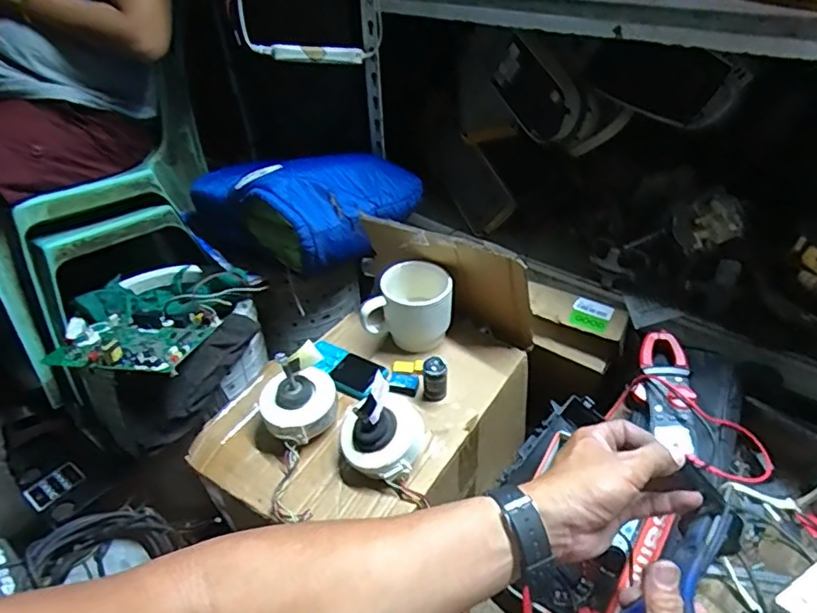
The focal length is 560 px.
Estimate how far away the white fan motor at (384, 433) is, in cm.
61.5
